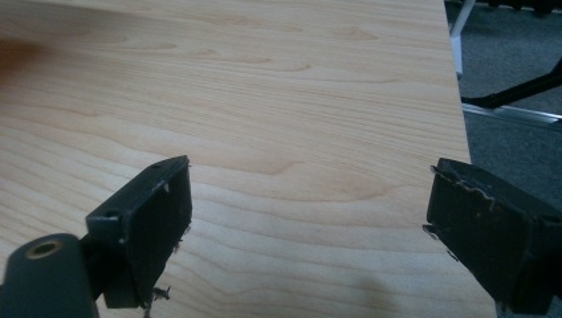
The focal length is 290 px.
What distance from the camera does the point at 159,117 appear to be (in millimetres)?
185

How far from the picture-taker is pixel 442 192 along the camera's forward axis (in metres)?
0.085

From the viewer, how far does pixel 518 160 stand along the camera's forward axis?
805 mm

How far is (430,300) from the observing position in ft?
0.368

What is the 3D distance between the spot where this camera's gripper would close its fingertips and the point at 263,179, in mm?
43

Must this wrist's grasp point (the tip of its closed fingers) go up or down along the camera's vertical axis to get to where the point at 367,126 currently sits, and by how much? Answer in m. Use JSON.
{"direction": "up", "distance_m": 0.026}

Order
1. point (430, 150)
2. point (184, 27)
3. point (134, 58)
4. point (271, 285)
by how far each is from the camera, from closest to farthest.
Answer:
point (271, 285)
point (430, 150)
point (134, 58)
point (184, 27)

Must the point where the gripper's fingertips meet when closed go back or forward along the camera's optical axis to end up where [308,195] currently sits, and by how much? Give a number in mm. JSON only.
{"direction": "forward", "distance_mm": 32}

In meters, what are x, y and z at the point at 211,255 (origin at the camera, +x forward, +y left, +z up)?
(0.125, 0.030, -0.042)

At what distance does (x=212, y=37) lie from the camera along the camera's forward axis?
0.255 meters

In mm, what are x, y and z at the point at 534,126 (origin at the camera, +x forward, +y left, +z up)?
(887, -789, 100)

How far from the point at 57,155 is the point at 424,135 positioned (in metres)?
0.214

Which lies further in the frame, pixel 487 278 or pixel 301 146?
pixel 301 146

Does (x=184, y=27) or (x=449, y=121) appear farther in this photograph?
(x=184, y=27)

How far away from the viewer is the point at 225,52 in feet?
0.779

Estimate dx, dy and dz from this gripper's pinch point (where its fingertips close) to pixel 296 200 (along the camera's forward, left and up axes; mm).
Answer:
(30, 1, -14)

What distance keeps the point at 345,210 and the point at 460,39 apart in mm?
1360

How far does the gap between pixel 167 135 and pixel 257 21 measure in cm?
16.2

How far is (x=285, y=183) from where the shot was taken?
150 mm

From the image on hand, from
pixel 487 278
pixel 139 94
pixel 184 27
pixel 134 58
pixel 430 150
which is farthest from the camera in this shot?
pixel 184 27

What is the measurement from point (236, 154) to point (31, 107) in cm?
14.8

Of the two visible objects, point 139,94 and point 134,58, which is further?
point 134,58

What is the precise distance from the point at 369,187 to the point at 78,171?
15.5 cm

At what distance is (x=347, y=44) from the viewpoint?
0.245 metres

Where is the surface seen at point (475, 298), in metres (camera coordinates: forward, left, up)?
(0.112, -0.077, -0.055)

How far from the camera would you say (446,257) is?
0.123 m

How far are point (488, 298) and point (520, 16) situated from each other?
171.3 centimetres
